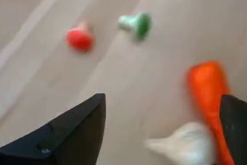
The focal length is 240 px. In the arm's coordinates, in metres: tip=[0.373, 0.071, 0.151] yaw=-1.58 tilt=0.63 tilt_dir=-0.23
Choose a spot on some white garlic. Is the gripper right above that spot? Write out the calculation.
White garlic: pixel (188, 146)
Where the gripper would land: (129, 118)
Gap right in the image ≈ 0.051 m
Gap up in the image ≈ -0.027 m
Image right, in the arm's axes = (cos(yaw), sin(yaw)) = (cos(-1.58), sin(-1.58)) = (-0.009, -1.000)
Image up, in the arm's axes = (-sin(yaw), cos(yaw)) = (1.000, -0.009)
Move = gap right × image right + gap up × image up = 0.051 × (-0.009, -1.000) + (-0.027) × (1.000, -0.009) = (-0.027, -0.051) m
Goal = tip + move = (0.373, 0.071) + (-0.027, -0.051) = (0.346, 0.020) m
Distance to move = √((-0.027)² + (-0.051)²) = 0.058 m
Lined up (within 0.02 m)? 0.058 ≥ 0.02, so no
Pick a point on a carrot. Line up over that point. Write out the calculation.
Carrot: pixel (207, 99)
Where the gripper would land: (129, 118)
Gap right in the image ≈ 0.076 m
Gap up in the image ≈ 0.018 m
Image right, in the arm's axes = (cos(yaw), sin(yaw)) = (cos(-1.58), sin(-1.58)) = (-0.009, -1.000)
Image up, in the arm's axes = (-sin(yaw), cos(yaw)) = (1.000, -0.009)
Move = gap right × image right + gap up × image up = 0.076 × (-0.009, -1.000) + 0.018 × (1.000, -0.009) = (0.017, -0.076) m
Goal = tip + move = (0.373, 0.071) + (0.017, -0.076) = (0.390, -0.005) m
Distance to move = √(0.017² + (-0.076)²) = 0.078 m
Lined up before the move (within 0.02 m)? 0.078 ≥ 0.02, so no
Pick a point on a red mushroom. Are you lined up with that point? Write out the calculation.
Red mushroom: pixel (78, 38)
Where the gripper would land: (129, 118)
Gap right in the image ≈ -0.055 m
Gap up in the image ≈ 0.078 m
Image right, in the arm's axes = (cos(yaw), sin(yaw)) = (cos(-1.58), sin(-1.58)) = (-0.009, -1.000)
Image up, in the arm's axes = (-sin(yaw), cos(yaw)) = (1.000, -0.009)
Move = gap right × image right + gap up × image up = -0.055 × (-0.009, -1.000) + 0.078 × (1.000, -0.009) = (0.078, 0.054) m
Goal = tip + move = (0.373, 0.071) + (0.078, 0.054) = (0.451, 0.125) m
Distance to move = √(0.078² + 0.054²) = 0.095 m
Lined up (within 0.02 m)? 0.095 ≥ 0.02, so no
